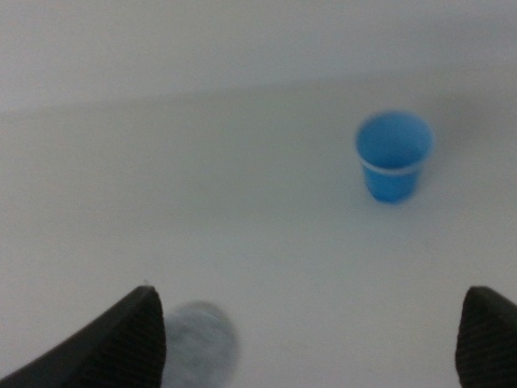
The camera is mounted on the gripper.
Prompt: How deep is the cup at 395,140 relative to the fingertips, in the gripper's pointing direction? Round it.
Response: 36 cm

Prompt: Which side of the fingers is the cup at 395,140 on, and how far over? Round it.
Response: Right 10 cm

